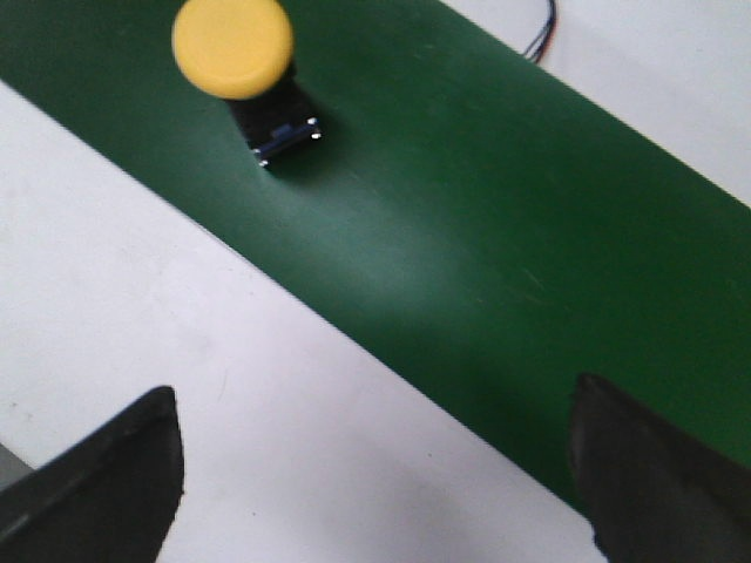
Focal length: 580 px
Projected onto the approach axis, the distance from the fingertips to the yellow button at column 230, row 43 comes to 7 centimetres.
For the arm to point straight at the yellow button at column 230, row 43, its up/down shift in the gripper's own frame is 7 centimetres up.
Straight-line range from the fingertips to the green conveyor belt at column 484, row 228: 15 centimetres.
